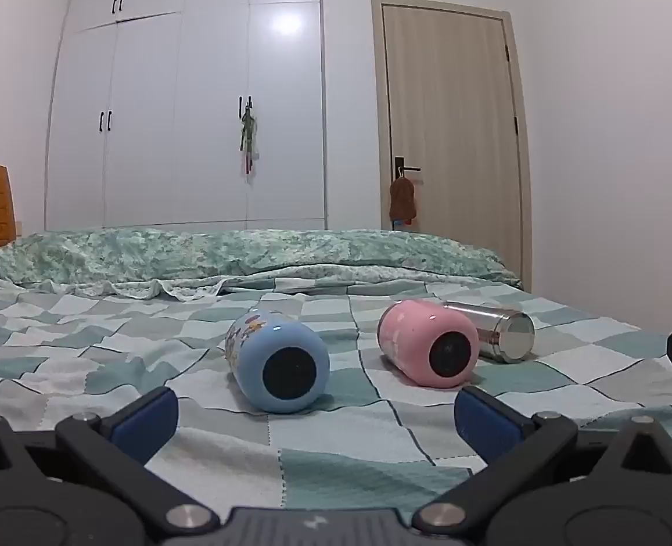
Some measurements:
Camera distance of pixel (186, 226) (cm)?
231.8 centimetres

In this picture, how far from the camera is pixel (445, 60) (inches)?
93.3 inches

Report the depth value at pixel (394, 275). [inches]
44.5 inches

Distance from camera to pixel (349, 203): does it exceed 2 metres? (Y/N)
Y

